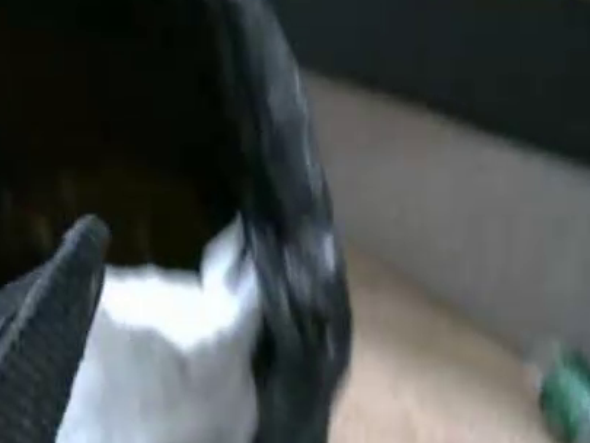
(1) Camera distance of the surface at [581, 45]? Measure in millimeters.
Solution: about 585 mm
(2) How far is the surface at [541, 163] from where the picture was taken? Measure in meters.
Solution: about 0.63 m
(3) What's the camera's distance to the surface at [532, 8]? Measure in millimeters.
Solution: about 599 mm
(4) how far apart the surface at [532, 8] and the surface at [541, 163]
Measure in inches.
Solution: about 4 in
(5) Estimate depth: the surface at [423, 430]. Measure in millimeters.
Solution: about 625 mm
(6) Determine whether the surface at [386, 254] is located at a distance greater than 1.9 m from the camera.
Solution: no
